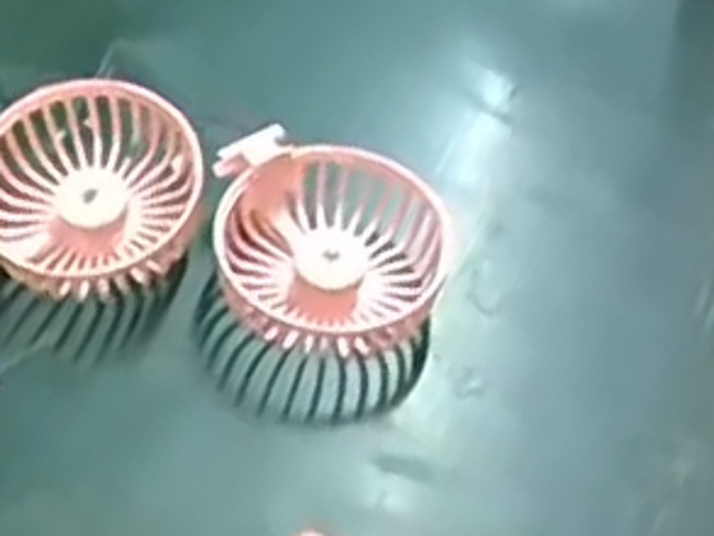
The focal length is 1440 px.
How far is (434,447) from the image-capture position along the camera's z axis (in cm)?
53.0

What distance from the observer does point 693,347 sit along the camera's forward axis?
575 mm

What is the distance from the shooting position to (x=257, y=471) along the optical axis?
525mm

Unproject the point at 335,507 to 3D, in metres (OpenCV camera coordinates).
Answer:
(-0.008, 0.086, 0.518)

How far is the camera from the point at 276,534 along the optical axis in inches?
19.92

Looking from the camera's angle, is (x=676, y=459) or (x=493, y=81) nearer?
(x=676, y=459)

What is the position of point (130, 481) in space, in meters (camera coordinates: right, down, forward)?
(-0.080, 0.076, 0.512)

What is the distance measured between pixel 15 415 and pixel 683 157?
0.998 feet

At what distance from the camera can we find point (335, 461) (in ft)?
1.75

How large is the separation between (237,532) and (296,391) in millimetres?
67

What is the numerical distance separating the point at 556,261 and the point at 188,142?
0.16 meters

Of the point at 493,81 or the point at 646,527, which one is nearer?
the point at 646,527

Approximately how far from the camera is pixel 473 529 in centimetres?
51.7

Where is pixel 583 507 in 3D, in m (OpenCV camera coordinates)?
(0.082, 0.087, 0.526)

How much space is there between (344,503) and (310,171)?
137 mm

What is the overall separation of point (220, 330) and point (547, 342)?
5.00 inches

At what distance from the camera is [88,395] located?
530 mm

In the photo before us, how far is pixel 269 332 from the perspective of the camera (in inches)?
21.36

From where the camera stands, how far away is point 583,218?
1.981 feet

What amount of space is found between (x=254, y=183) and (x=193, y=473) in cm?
12.1
